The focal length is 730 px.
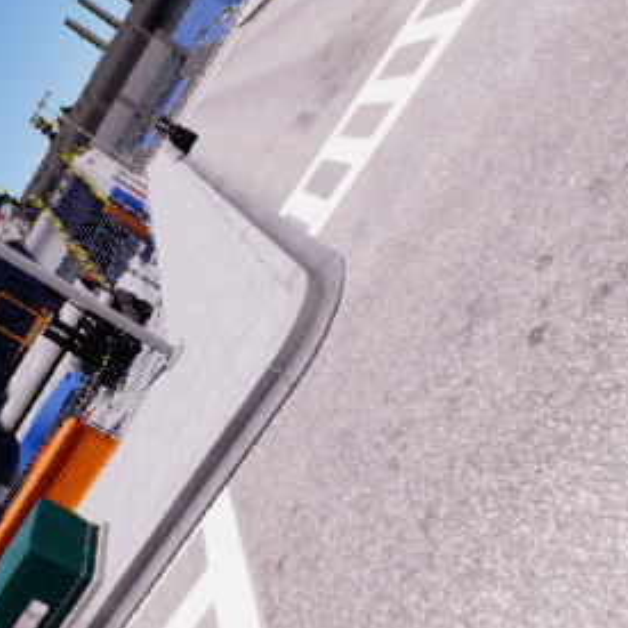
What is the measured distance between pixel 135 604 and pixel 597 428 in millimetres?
6129

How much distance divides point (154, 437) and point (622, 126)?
7.72 m

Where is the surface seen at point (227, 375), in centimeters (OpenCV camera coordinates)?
(-118, 82, 947)

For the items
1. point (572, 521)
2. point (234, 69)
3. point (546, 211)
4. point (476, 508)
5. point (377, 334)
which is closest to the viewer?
point (572, 521)

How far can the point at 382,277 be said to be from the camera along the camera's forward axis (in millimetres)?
7737

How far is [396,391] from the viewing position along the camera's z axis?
20.2ft

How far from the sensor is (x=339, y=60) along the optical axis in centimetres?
1634

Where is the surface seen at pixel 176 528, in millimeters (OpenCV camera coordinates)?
(-1661, 2574, 8457)

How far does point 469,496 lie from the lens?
4675 millimetres

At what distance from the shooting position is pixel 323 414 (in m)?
7.07

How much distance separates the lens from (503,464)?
181 inches

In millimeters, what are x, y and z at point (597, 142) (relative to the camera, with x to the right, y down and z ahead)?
(2018, -1236, 5821)

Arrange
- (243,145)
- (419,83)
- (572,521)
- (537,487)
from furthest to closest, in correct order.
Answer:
(243,145), (419,83), (537,487), (572,521)

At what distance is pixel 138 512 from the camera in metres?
9.46

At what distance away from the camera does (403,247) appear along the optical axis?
25.3ft

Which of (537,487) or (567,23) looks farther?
(567,23)

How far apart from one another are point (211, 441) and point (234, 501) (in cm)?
98

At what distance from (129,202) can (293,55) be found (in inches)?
620

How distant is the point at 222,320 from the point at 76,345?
23.5 ft

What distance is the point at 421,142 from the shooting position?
9022 millimetres

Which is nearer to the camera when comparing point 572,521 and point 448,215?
point 572,521

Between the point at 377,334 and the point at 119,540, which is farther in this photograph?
the point at 119,540

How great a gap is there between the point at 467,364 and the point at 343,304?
9.26 ft
